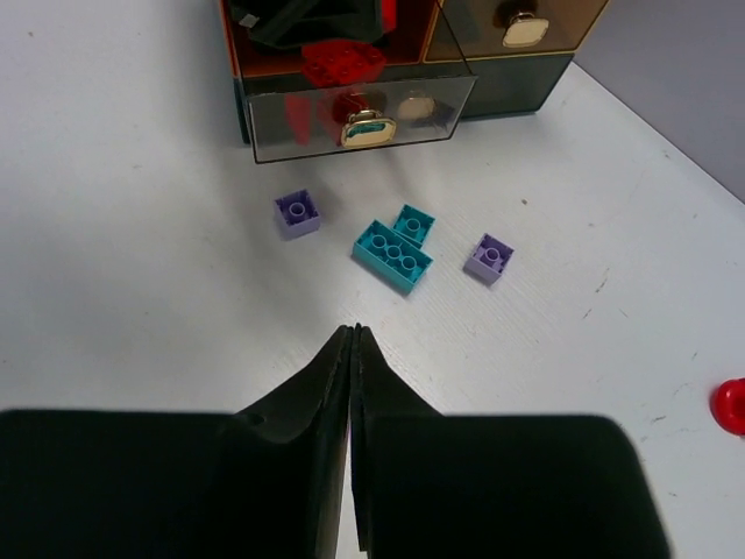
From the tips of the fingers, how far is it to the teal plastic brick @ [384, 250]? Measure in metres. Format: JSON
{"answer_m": 0.261}

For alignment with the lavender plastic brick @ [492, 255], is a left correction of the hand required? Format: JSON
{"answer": false}

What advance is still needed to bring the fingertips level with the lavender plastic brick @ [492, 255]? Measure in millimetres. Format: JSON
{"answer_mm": 205}

